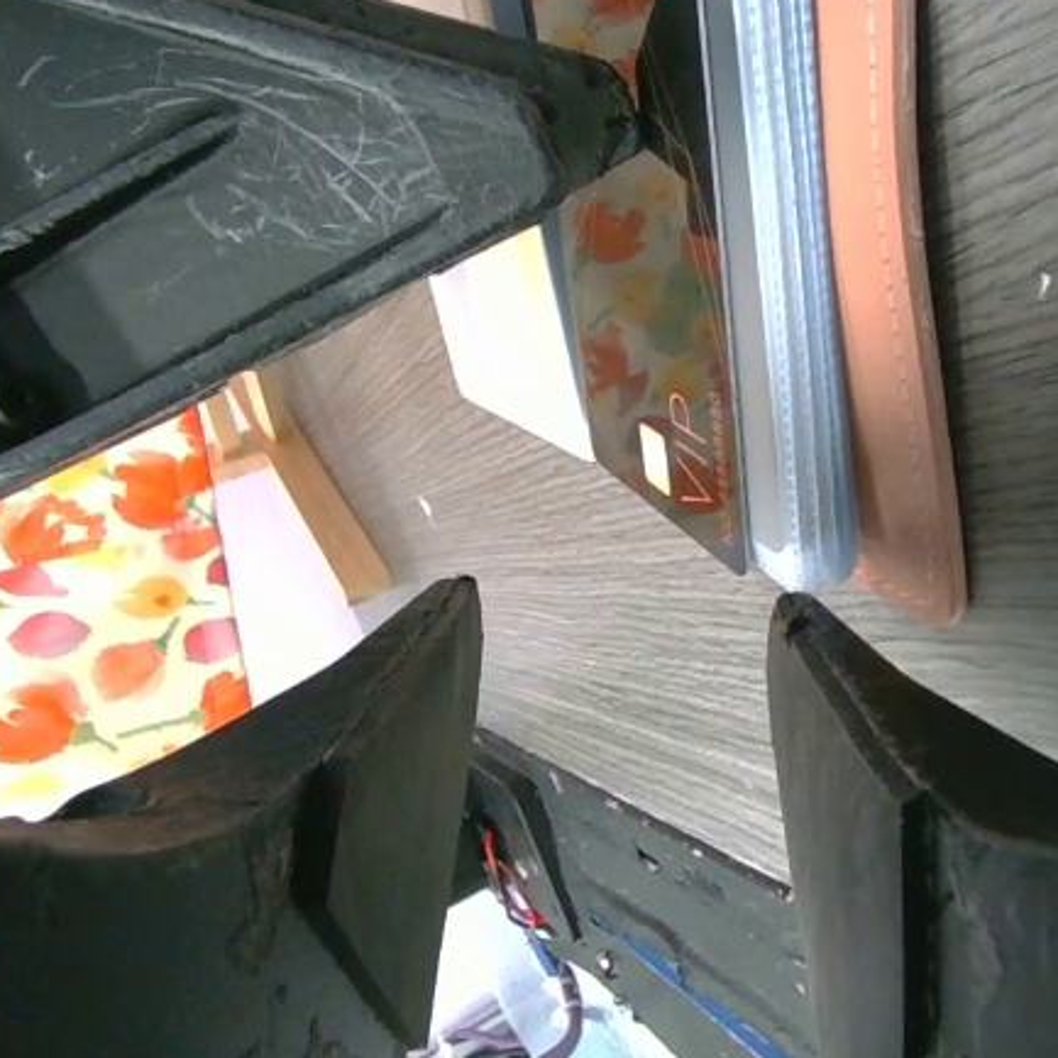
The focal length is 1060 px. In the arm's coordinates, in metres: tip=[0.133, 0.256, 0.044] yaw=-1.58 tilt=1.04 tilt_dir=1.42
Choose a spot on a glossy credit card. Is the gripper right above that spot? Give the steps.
Glossy credit card: at (614, 6)
Spot straight below the gripper: (744, 561)
Error right in the image ≈ -0.043 m
Error up in the image ≈ 0.067 m
Image right, in the arm's axes = (cos(yaw), sin(yaw)) = (cos(-1.58), sin(-1.58)) = (-0.009, -1.000)
Image up, in the arm's axes = (-sin(yaw), cos(yaw)) = (1.000, -0.009)
Move = error right × image right + error up × image up = -0.043 × (-0.009, -1.000) + 0.067 × (1.000, -0.009) = (0.067, 0.042) m
New position = tip + move = (0.133, 0.256) + (0.067, 0.042) = (0.200, 0.298) m
Distance to move = √(0.067² + 0.042²) = 0.079 m
Lined up (within 0.02 m)? 0.079 ≥ 0.02, so no
